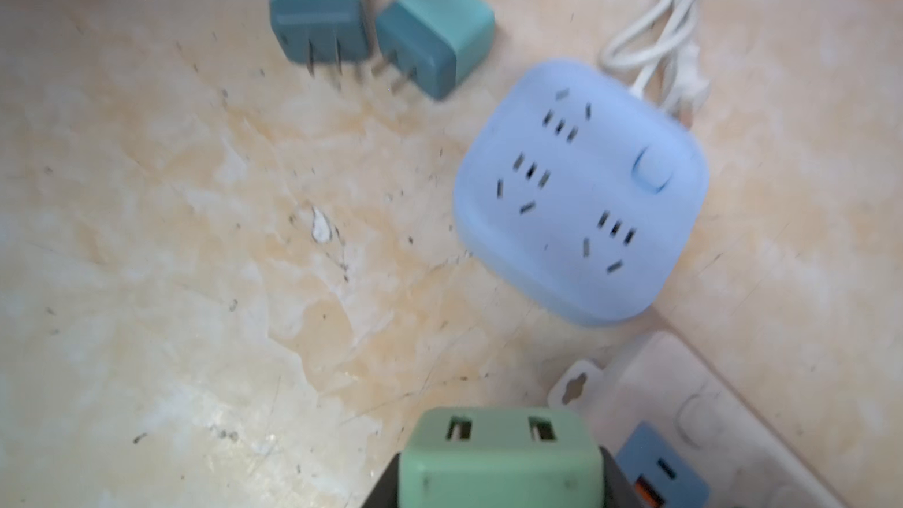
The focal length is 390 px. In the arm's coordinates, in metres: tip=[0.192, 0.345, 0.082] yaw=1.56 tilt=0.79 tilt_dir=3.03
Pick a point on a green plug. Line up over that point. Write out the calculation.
Green plug: at (496, 459)
Spot straight below the gripper: (489, 478)
Gap right in the picture ≈ -0.001 m
Gap up in the picture ≈ 0.007 m
Picture right, in the arm's axes = (cos(yaw), sin(yaw)) = (cos(1.56), sin(1.56)) = (0.011, 1.000)
Picture up, in the arm's axes = (-sin(yaw), cos(yaw)) = (-1.000, 0.011)
Move = gap right · picture right + gap up · picture up = -0.001 · (0.011, 1.000) + 0.007 · (-1.000, 0.011) = (-0.007, -0.001) m
Target = tip + move = (0.192, 0.345) + (-0.007, -0.001) = (0.185, 0.344) m
Distance to move = √((-0.007)² + (-0.001)²) = 0.007 m
Lined up to begin with (within 0.02 m)? 0.007 < 0.02, so yes
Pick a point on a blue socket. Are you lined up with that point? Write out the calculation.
Blue socket: at (580, 189)
Spot straight below the gripper: (489, 478)
Gap right in the picture ≈ 0.043 m
Gap up in the picture ≈ 0.095 m
Picture right, in the arm's axes = (cos(yaw), sin(yaw)) = (cos(1.56), sin(1.56)) = (0.011, 1.000)
Picture up, in the arm's axes = (-sin(yaw), cos(yaw)) = (-1.000, 0.011)
Move = gap right · picture right + gap up · picture up = 0.043 · (0.011, 1.000) + 0.095 · (-1.000, 0.011) = (-0.095, 0.044) m
Target = tip + move = (0.192, 0.345) + (-0.095, 0.044) = (0.097, 0.389) m
Distance to move = √((-0.095)² + 0.044²) = 0.105 m
Lined up (within 0.02 m)? 0.105 ≥ 0.02, so no
